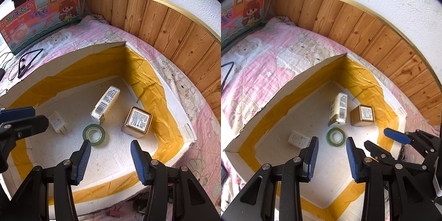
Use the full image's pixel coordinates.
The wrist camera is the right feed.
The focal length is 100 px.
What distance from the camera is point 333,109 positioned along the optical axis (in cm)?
25.2

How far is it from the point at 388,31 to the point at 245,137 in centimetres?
52.9

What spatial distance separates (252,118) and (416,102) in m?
0.722

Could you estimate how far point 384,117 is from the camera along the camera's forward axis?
278mm

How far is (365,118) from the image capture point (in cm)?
25.3

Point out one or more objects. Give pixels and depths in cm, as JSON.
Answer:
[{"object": "green tape roll", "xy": [335, 136], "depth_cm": 25.6}, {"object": "open white box", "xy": [268, 109], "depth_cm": 13.7}, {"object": "pink quilt", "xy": [253, 56], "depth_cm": 25.6}, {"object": "cream carton", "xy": [338, 109], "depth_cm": 23.1}, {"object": "gold tin", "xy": [362, 115], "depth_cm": 25.3}, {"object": "white charger plug", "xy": [298, 140], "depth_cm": 20.7}]

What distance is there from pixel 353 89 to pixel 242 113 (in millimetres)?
306

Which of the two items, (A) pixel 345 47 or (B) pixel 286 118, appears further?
(A) pixel 345 47

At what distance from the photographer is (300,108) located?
25.6cm

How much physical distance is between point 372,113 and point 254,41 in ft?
1.717

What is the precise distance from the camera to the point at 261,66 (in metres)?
0.257

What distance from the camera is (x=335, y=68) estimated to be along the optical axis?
25.5cm

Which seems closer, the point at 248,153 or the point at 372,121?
the point at 248,153

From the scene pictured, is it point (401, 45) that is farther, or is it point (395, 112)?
point (401, 45)

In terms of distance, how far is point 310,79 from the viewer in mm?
197

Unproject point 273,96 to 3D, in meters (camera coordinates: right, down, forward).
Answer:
(-0.078, -0.019, 0.126)

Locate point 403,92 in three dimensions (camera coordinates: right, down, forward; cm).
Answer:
(40.6, -10.5, 48.5)

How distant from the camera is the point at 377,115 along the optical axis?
0.290m
